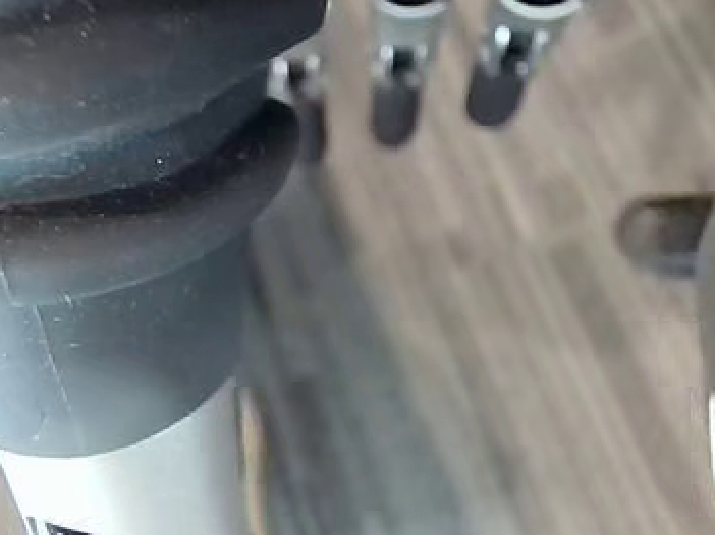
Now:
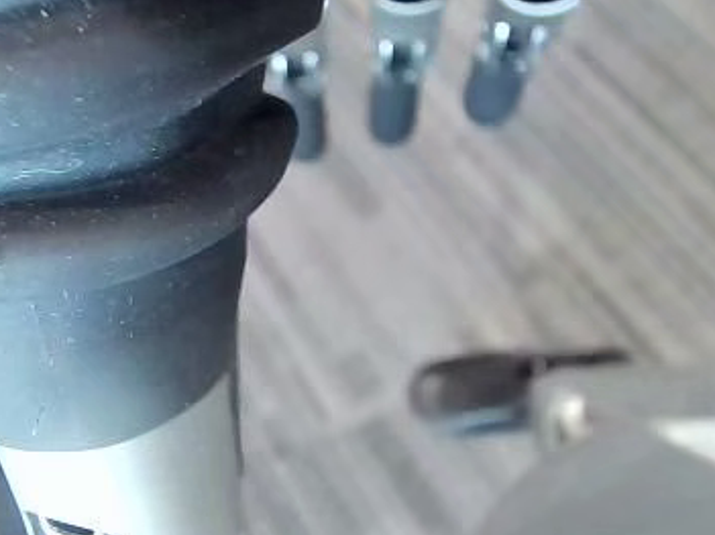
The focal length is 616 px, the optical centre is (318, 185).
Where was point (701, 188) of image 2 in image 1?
out of view
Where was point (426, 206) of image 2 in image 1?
[682, 35]
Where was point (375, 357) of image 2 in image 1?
[583, 185]
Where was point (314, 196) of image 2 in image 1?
hidden
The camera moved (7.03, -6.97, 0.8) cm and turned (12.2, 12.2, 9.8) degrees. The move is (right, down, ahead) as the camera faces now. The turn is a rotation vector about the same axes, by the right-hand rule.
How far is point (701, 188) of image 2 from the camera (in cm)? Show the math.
In image 1: out of view, so can't triangulate
Depth by eye ≈ 53.2 cm
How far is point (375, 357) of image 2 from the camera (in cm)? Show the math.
In image 1: (583, 185)
Lens distortion: small
Corrected for the turn = (583, 185) rotated by (-12.2, -12.2, -9.8) degrees = (449, 281)
Shift in y = 281 − 357 = -76 px
Pixels from centre = 281 − 185 = 96 px
Depth = (focal length × move down − pixels from centre × move ahead) / shift = (616 × (-6.97) − 96 × 0.8) / (-76) = (-4293.52 − 76.8) / (-76) = -4370.32 / (-76) = 57.5 cm
